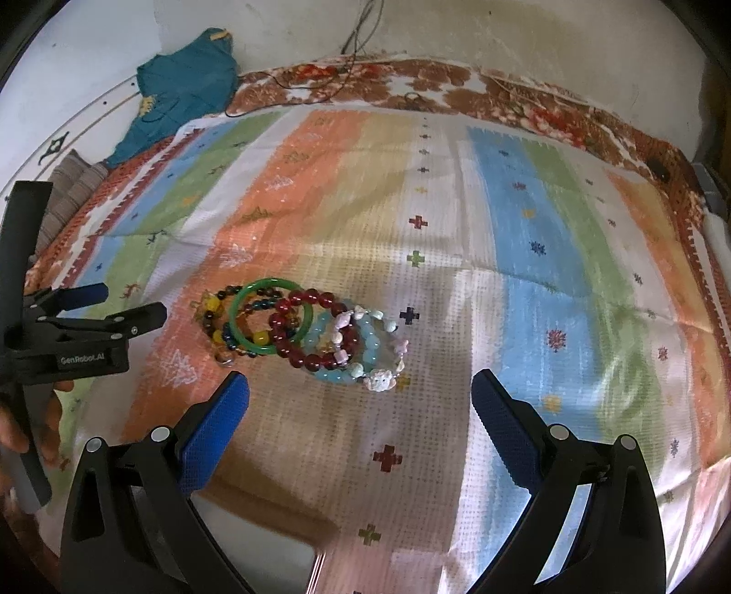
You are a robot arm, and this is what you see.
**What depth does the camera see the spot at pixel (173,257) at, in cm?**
about 27.8 cm

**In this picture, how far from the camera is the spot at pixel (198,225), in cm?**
about 30.8 cm

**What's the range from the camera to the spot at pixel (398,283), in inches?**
about 9.7 in

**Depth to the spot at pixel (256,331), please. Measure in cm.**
about 23.1 cm

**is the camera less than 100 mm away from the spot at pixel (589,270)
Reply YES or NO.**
NO

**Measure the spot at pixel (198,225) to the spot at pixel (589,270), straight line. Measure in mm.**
about 486 mm

